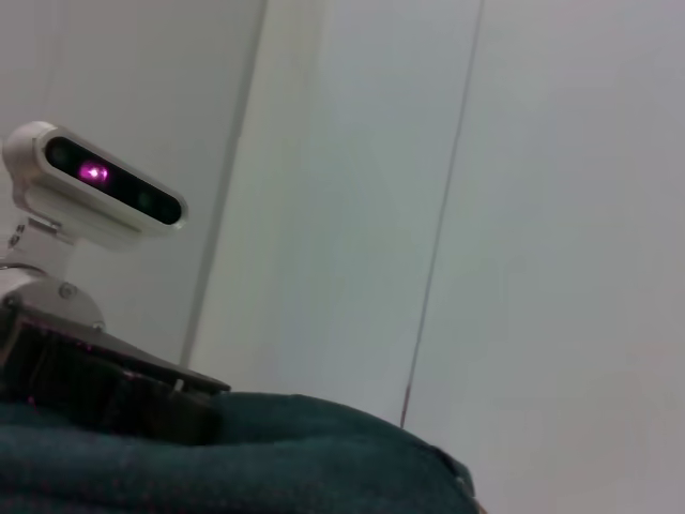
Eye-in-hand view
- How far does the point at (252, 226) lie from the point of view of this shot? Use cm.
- ~130.2 cm
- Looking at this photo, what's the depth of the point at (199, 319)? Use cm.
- ~148.6 cm
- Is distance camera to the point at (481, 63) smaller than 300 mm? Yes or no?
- No
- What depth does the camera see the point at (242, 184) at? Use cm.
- ~139.9 cm
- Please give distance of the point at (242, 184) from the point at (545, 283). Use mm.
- ~924 mm
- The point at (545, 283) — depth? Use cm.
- ~59.1 cm
